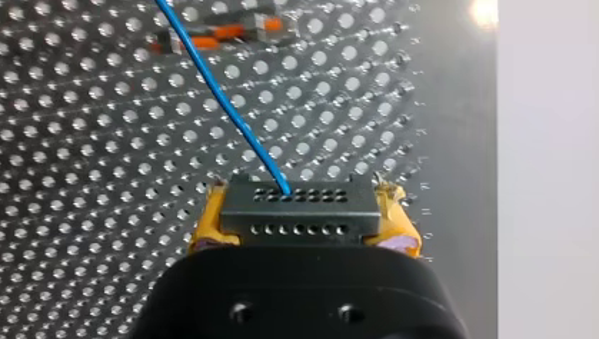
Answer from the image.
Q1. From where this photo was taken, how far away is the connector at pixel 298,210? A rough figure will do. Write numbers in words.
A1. one hundred twenty-one millimetres

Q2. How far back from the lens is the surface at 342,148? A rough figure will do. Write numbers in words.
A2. three hundred two millimetres

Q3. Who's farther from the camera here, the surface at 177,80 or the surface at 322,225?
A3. the surface at 177,80

